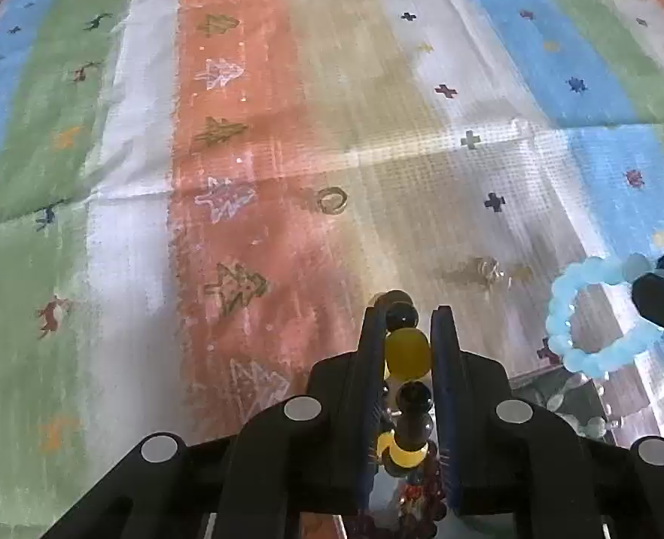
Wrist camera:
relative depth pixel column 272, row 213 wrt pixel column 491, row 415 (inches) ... 9.5
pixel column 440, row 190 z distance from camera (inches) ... 12.8
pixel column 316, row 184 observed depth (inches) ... 12.9
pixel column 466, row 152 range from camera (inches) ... 13.2
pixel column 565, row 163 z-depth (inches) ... 13.0
